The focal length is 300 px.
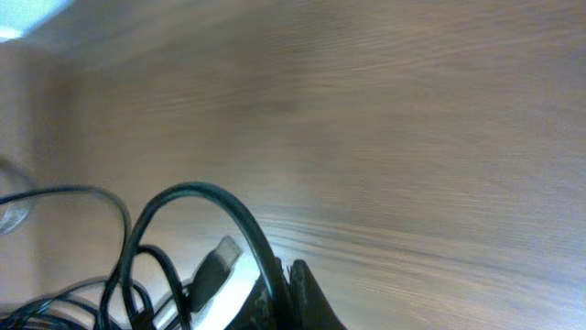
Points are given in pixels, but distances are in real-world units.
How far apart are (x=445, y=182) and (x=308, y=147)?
13.0 cm

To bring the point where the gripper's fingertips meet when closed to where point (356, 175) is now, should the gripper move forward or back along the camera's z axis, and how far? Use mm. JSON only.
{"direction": "forward", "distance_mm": 184}

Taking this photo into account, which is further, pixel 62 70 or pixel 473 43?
pixel 62 70

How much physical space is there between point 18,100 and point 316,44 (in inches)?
34.04

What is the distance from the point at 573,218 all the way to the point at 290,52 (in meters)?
0.269

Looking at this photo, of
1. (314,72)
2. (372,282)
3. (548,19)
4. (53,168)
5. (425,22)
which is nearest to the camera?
(548,19)

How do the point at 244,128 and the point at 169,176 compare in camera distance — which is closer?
the point at 244,128

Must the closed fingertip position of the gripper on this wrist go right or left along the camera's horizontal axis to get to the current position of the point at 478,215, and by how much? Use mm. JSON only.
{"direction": "right", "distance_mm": 145}

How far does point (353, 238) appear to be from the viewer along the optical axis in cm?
28.3

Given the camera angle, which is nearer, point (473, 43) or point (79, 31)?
point (473, 43)

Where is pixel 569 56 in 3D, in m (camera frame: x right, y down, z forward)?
(0.184, -0.071, 0.195)

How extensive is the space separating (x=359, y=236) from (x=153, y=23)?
41.7cm

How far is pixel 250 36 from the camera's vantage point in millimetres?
340

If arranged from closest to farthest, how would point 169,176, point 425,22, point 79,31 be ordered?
1. point 425,22
2. point 169,176
3. point 79,31

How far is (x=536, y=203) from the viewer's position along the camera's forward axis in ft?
0.681

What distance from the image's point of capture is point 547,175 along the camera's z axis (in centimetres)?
20.3

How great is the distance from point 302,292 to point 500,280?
0.737 feet

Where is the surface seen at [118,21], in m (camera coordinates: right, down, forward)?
(-0.286, -0.238, 0.491)

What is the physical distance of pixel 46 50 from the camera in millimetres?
658

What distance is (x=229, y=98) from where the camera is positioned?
362 mm

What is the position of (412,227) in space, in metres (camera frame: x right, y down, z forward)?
(0.105, 0.054, 0.254)

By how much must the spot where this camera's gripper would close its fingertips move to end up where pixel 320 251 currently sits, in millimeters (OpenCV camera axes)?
(31, 55, 209)

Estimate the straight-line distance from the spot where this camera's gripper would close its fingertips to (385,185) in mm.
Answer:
190

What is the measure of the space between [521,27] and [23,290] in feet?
3.606

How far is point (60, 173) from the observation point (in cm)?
64.5

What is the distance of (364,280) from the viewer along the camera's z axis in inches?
10.99

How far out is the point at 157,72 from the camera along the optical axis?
0.439 meters
